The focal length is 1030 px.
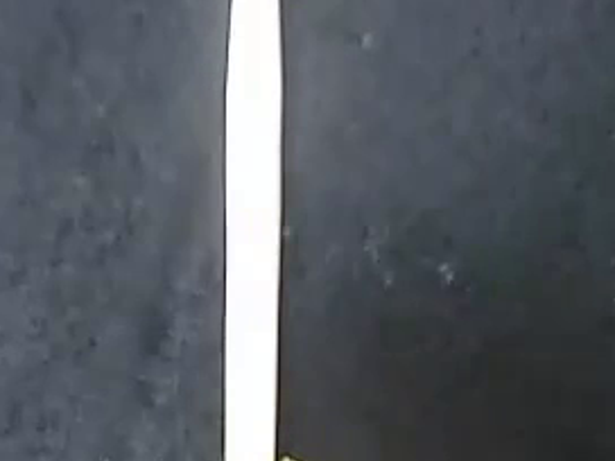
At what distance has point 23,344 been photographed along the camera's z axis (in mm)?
115

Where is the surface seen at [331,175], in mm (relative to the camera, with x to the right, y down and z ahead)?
(3, -6, 112)

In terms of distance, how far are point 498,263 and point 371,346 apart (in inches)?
0.67

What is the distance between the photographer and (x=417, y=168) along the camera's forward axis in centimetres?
11.2

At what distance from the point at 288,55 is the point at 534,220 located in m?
0.03

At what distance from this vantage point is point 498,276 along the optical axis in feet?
0.38

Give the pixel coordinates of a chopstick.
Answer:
[252,195]

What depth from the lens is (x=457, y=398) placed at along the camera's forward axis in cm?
11.9

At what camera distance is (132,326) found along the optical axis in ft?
0.38

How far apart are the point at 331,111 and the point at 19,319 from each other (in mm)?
42

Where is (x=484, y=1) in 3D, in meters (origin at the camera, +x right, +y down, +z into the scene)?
(0.018, -0.023, 0.109)

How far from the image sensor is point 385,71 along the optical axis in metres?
0.11

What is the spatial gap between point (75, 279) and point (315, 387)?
0.099ft

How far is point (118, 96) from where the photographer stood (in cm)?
10.9

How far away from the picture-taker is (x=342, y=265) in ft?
0.38
